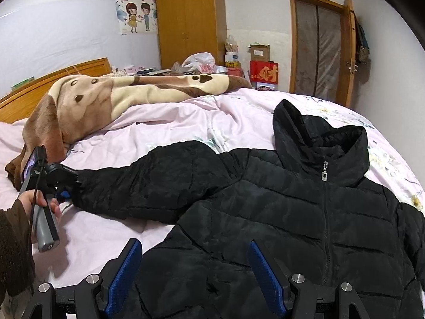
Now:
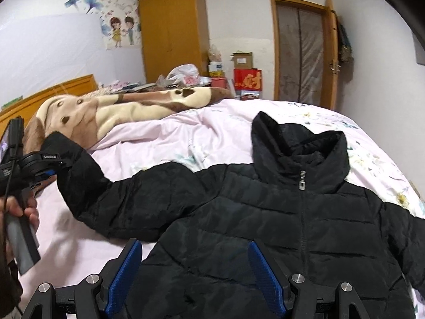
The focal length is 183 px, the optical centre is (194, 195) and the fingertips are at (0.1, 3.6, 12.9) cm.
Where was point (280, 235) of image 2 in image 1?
[305, 224]
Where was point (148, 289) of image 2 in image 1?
[165, 276]
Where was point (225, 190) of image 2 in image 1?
[248, 174]
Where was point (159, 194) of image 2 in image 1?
[180, 173]
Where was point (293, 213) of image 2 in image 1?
[316, 203]
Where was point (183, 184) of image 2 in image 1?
[206, 165]
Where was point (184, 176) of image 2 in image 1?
[207, 156]
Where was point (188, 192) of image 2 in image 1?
[211, 173]
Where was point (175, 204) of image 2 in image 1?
[197, 184]
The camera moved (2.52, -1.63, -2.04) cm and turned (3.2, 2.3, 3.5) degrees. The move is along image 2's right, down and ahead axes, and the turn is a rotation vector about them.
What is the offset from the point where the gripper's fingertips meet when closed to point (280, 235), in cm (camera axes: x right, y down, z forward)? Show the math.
In image 1: (305, 224)
Lens distortion: too large to triangulate
Estimated depth ≈ 26.6 cm
Right of the camera ≈ 13.9 cm
Down from the camera ≈ 6.4 cm
Offset = (right, down, depth) − fingertips = (13.9, 6.4, 26.6) − (0.1, 3.6, 12.9) = (13.8, 2.8, 13.7) cm
Would the fingertips close on that exact spot? no
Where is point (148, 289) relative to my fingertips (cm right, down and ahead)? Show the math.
In image 1: (165, 276)
Lens distortion: too large to triangulate
Estimated depth ≈ 21.1 cm
Right of the camera ≈ -6.0 cm
Down from the camera ≈ 12.2 cm
Offset = (right, down, depth) − fingertips = (-6.0, 12.2, 21.1) − (0.1, 3.6, 12.9) = (-6.1, 8.6, 8.2) cm
Would the fingertips close on that exact spot? no
